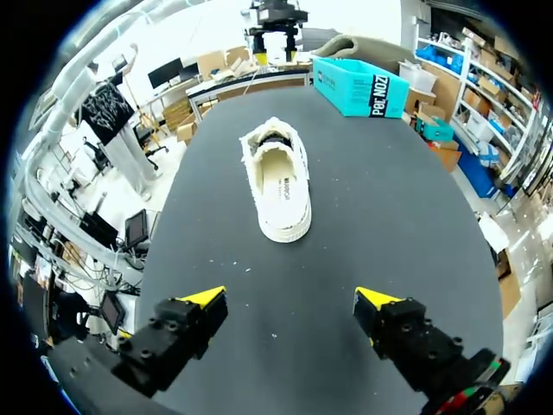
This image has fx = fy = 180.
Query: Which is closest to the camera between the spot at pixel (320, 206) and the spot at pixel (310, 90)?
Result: Closer: the spot at pixel (320, 206)
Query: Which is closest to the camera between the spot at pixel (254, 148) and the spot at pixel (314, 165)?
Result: Closer: the spot at pixel (254, 148)
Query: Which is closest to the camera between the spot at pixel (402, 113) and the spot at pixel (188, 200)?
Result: Closer: the spot at pixel (188, 200)
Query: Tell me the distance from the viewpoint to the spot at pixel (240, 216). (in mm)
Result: About 293 mm from the camera.
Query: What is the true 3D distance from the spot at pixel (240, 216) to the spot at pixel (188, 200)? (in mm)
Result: Around 134 mm.
